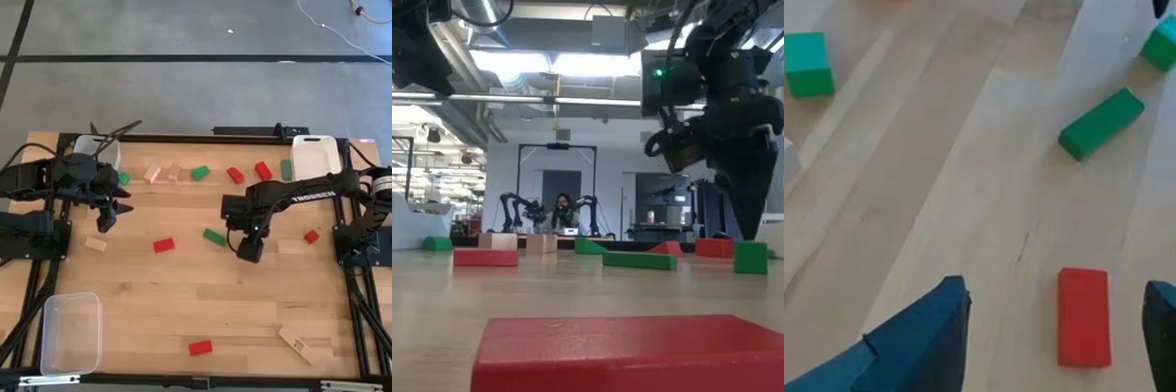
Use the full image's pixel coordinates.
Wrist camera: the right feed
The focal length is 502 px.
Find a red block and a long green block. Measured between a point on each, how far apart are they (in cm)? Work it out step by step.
Red block: at (1082, 317), depth ≈ 32.0 cm
Long green block: at (1099, 121), depth ≈ 39.2 cm
Offset across the image ≈ 14.1 cm
Depth offset = 39.2 − 32.0 = 7.2 cm
Total distance = √(offset across the image² + depth offset²) = √(14.1² + 7.2²) = 15.8 cm
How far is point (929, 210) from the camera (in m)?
0.34
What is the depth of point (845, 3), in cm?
41.4
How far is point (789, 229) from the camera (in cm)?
32.0
